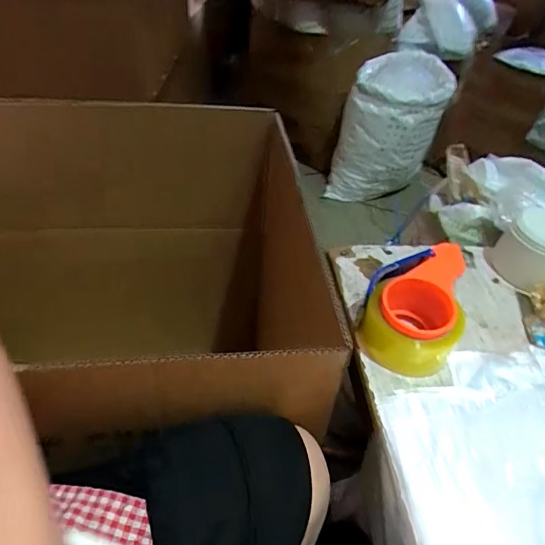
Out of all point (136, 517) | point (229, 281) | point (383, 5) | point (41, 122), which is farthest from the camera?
point (383, 5)

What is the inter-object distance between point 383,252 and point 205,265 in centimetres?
56.9

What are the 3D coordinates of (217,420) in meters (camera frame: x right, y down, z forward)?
(-0.055, 0.148, 0.453)

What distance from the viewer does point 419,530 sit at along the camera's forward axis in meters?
0.380

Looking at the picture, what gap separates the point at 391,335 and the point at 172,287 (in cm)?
77.6

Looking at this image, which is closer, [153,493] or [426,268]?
[153,493]

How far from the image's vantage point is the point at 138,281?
1.145 m

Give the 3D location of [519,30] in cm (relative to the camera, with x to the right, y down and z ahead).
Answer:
(120.6, -118.2, 220.9)

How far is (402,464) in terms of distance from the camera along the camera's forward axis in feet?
1.379

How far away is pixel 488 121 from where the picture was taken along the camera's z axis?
5.387 ft

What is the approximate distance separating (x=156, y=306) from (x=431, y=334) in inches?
34.91

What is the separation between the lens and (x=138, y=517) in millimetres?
372

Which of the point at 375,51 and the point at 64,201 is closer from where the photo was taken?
the point at 64,201

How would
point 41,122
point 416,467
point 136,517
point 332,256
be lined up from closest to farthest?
point 136,517 < point 416,467 < point 332,256 < point 41,122

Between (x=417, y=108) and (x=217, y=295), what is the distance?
3.308 ft

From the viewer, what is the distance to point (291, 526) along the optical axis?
0.402 metres

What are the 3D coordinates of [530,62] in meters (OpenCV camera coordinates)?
(1.018, -0.831, 1.787)

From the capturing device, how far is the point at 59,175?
94.6cm

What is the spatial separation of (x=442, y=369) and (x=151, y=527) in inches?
13.01

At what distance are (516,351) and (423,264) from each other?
0.150 metres

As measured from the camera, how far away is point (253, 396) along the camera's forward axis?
44.0 centimetres

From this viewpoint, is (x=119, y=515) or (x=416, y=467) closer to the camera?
(x=119, y=515)

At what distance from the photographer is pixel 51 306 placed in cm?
120.4
